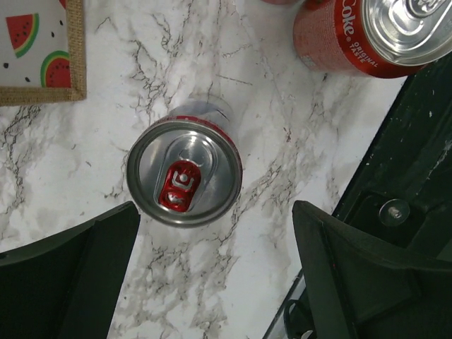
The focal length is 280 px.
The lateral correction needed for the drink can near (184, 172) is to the left.
